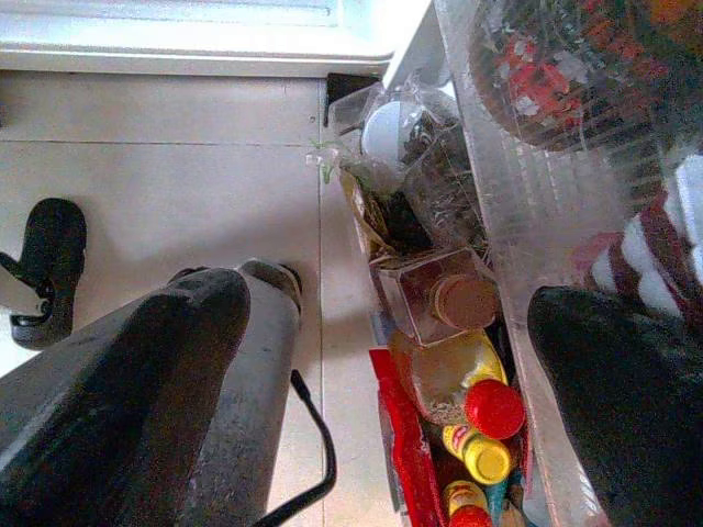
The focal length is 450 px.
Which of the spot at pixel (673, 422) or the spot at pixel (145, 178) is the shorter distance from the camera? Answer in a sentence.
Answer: The nearer one is the spot at pixel (673, 422).
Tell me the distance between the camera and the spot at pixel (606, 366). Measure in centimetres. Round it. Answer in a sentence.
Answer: I'd say 7 cm.
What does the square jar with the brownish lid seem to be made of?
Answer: It seems to be made of clear plastic or glass.
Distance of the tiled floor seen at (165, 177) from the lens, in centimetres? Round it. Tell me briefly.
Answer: 60 cm, roughly.
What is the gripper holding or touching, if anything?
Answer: Perhaps the clear bin's side; nothing clearly gripped
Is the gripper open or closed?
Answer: The gripper is open, with its two dark fingers spread wide apart.
